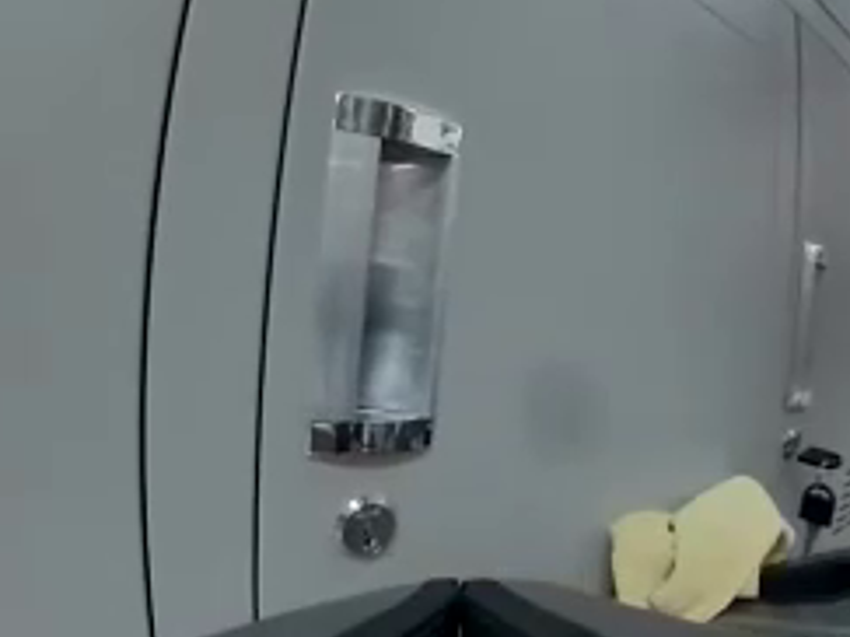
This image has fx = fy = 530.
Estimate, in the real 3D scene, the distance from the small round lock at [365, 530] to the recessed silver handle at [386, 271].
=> 3.1 in.
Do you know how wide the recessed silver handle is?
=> 1.5 in.
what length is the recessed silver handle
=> 4.2 in.
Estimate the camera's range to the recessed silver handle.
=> 5.9 in.
